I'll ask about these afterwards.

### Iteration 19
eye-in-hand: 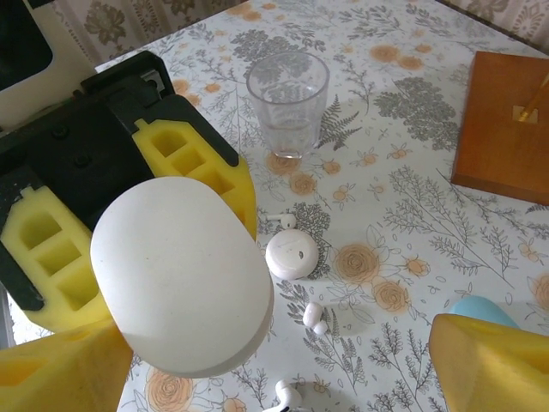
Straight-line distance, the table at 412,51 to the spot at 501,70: 11.8 cm.

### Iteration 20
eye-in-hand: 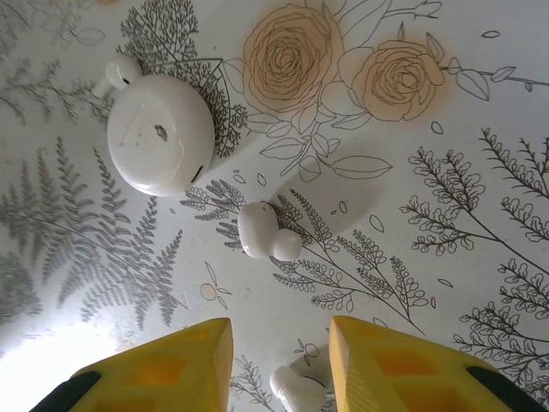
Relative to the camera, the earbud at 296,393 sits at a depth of 12.5 cm.
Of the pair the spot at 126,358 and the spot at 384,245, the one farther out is the spot at 384,245.
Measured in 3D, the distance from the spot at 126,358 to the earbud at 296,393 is 7.8 cm.

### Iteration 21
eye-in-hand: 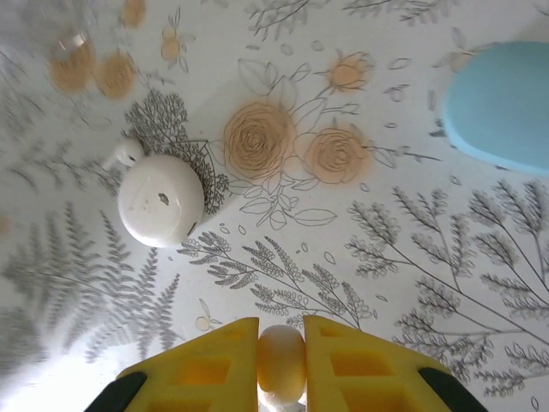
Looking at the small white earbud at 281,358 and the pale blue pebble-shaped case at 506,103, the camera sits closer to the small white earbud.
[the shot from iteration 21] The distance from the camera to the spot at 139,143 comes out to 19.7 cm.
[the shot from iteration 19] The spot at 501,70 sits 41.0 cm from the camera.

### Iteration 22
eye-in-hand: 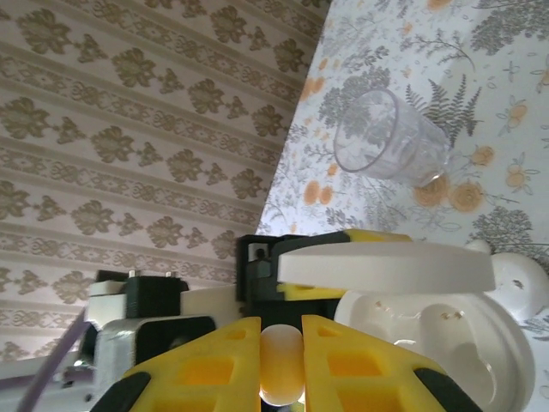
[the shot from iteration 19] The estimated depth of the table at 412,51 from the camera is 47.4 cm.
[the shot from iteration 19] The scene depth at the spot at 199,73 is 50.1 cm.
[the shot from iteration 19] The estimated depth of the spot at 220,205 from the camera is 9.9 cm.
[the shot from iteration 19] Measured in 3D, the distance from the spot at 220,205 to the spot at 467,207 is 31.5 cm.
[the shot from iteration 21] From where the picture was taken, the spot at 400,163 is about 14.8 cm away.
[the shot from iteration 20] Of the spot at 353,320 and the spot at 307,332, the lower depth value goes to the spot at 353,320.
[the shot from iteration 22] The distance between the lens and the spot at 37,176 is 56.8 cm.
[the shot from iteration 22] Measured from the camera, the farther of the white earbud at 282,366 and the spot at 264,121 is the spot at 264,121.
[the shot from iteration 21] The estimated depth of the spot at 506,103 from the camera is 11.2 cm.
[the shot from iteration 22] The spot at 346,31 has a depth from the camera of 55.7 cm.
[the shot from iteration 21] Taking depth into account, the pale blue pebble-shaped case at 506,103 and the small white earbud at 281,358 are 10.9 cm apart.
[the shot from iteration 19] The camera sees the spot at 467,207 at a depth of 33.5 cm.
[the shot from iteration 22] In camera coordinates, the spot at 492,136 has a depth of 29.9 cm.
